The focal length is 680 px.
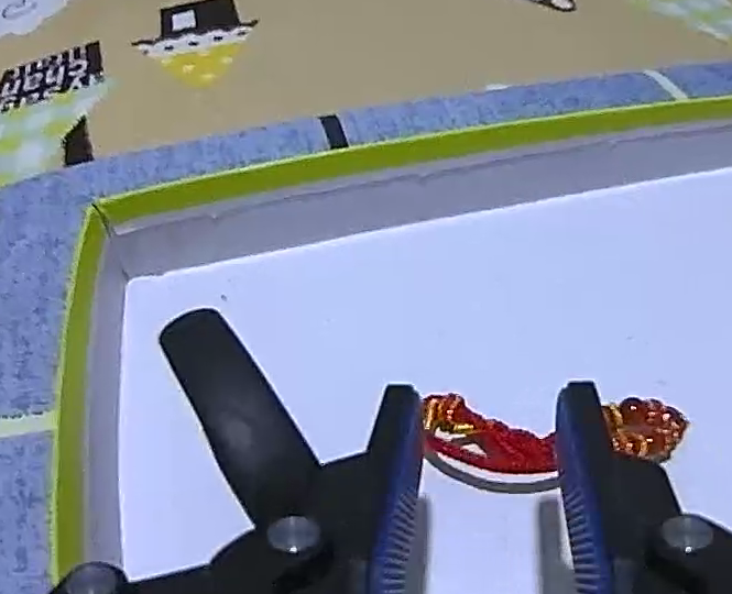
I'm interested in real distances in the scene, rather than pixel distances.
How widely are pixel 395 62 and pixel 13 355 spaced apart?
33.9 centimetres

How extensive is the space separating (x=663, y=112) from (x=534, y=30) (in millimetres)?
293

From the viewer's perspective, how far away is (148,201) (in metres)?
0.210

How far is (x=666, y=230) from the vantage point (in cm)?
22.3

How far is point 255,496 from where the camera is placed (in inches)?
4.77

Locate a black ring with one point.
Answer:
[226,387]

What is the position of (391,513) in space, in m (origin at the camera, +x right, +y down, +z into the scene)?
(0.003, 0.030, 0.090)

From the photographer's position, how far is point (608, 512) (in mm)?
85

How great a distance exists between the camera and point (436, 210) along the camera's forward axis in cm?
23.2

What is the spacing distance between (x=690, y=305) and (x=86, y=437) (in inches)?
7.21

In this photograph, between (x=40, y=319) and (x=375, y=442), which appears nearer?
(x=375, y=442)

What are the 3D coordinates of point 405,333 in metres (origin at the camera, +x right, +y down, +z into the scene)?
(0.012, 0.011, 0.203)

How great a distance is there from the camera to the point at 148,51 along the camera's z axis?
0.494m

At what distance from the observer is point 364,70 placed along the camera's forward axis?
1.472 feet

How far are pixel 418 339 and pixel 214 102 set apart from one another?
0.959 ft

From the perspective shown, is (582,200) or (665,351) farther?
(582,200)

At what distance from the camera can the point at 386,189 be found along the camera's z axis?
22.4 centimetres

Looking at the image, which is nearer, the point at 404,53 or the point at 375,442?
the point at 375,442
